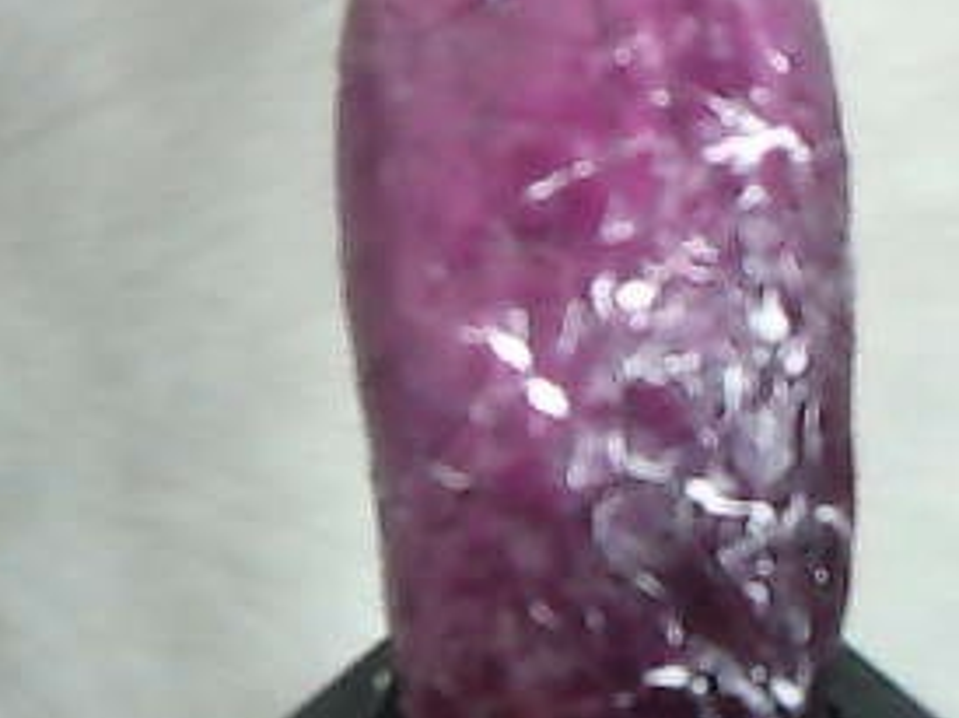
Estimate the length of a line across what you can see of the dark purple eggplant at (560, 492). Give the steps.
Physical size ≈ 3.0 cm
Endpoints: (376, 499), (851, 481)
Apparent size = sqrt((851 - 376)^2 + (499 - 481)^2) = 475 px
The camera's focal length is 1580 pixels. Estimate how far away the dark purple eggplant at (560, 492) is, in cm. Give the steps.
Depth = focal length * physical size / apparent size = 1580 * 3.0 / 475 = 10.0 cm
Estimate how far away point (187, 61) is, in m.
0.267
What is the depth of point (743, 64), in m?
0.094
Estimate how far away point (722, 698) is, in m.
0.098
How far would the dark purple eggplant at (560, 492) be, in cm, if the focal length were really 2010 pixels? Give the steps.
Depth = focal length * physical size / apparent size = 2010 * 3.0 / 475 = 12.7 cm
